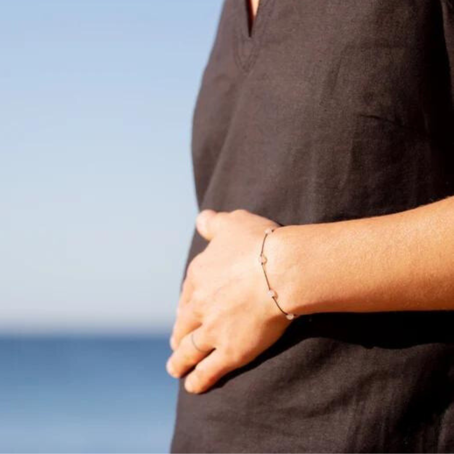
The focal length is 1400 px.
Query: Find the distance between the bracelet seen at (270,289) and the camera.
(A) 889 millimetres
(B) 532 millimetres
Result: (A) 889 millimetres
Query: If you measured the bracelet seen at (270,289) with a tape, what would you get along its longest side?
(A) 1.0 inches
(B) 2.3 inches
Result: (B) 2.3 inches
